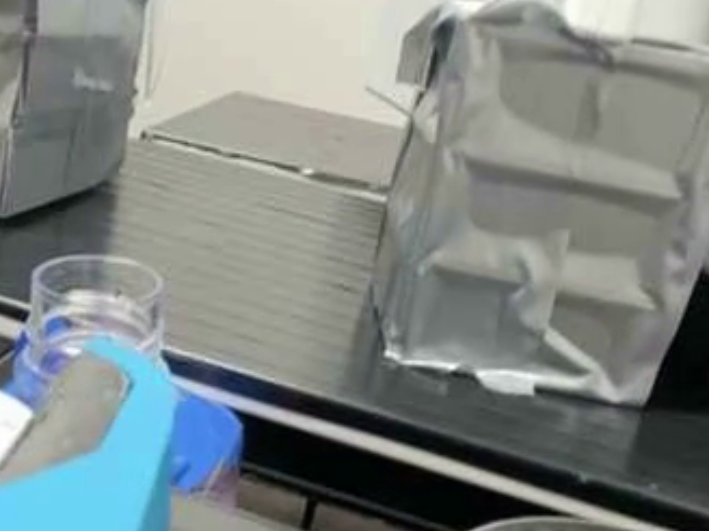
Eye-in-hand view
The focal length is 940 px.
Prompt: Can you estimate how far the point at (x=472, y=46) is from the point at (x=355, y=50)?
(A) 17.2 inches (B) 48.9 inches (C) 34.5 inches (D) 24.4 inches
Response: (C)

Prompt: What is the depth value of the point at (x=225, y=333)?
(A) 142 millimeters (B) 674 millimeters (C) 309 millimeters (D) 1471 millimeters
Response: (C)

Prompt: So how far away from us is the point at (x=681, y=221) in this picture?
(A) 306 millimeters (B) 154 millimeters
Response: (A)

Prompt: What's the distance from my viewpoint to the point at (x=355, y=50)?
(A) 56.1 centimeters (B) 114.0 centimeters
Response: (B)

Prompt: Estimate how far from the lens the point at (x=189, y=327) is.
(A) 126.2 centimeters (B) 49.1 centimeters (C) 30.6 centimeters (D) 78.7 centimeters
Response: (C)

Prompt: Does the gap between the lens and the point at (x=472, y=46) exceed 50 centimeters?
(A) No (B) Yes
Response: (A)

